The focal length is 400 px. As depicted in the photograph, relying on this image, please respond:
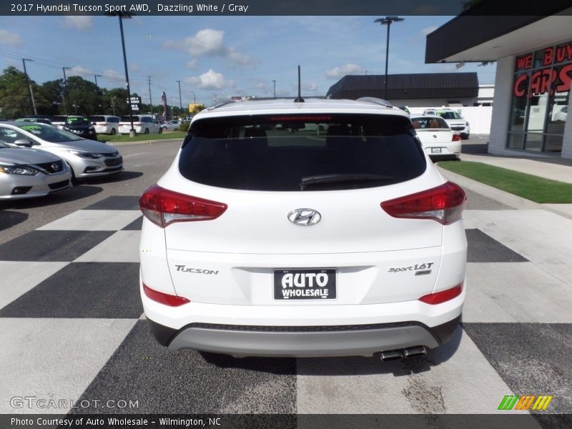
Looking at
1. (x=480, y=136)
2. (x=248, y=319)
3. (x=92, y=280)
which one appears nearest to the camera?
(x=248, y=319)

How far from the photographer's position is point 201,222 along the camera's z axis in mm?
2068

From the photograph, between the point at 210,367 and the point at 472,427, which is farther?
the point at 210,367

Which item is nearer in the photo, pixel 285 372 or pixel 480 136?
pixel 285 372

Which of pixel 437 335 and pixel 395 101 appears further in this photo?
pixel 395 101

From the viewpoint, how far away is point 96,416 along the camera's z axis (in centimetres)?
229

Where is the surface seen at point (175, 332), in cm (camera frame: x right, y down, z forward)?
(-61, 65, 219)

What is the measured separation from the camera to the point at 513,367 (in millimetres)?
2674

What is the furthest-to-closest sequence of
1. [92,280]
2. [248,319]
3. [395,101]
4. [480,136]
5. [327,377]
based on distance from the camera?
[395,101]
[480,136]
[92,280]
[327,377]
[248,319]

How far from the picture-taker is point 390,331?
209 centimetres

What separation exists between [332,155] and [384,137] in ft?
1.15

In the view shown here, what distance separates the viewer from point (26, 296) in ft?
12.5

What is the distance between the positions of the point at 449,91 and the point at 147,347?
54.7 m

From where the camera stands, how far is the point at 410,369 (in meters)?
2.68

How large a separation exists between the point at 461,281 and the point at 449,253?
9.4 inches

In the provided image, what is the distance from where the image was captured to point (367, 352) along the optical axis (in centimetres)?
211

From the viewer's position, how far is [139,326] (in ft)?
10.6

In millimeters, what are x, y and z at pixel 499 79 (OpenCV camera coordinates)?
(9462, -5975, 17578)

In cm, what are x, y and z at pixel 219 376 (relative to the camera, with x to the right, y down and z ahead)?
(-44, 107, 262)

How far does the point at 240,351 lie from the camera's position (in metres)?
2.12

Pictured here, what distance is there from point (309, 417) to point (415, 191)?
1402mm

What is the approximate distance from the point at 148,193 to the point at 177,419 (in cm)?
131

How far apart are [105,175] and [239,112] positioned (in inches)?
343
